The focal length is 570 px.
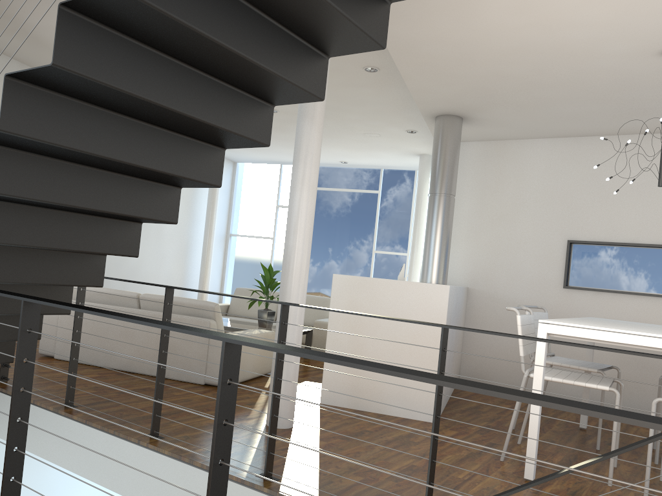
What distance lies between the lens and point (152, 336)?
4.02 m

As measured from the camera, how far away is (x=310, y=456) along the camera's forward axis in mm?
2628

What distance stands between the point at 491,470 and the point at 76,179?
220cm

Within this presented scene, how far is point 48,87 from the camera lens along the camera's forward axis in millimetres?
1759

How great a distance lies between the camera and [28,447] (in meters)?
3.09

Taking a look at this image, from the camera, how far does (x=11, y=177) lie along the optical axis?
6.41 feet

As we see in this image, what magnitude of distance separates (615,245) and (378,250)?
3872mm

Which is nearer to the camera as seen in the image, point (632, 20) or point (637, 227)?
point (632, 20)

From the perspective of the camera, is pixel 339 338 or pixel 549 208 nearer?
pixel 339 338

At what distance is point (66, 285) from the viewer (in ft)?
8.76

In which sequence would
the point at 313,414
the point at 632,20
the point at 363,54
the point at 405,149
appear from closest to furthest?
the point at 632,20 < the point at 313,414 < the point at 363,54 < the point at 405,149

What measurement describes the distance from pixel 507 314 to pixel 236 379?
14.3 feet

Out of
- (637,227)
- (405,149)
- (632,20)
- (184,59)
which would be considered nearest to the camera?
(184,59)

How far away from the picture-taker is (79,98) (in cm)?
185

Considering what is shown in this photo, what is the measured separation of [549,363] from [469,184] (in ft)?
7.60

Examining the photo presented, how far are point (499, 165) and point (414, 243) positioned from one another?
1.96 metres

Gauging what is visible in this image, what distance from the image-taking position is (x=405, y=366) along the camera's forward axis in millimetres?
3554

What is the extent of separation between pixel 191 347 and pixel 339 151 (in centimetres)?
408

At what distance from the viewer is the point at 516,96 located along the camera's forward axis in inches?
157

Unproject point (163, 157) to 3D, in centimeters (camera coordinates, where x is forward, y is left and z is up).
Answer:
(217, 64, 40)

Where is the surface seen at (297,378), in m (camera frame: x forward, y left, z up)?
(3.08, 0.18, -0.62)

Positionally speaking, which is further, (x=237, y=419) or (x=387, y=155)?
(x=387, y=155)

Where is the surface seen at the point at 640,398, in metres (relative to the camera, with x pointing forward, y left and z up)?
(4.45, -2.40, -1.05)
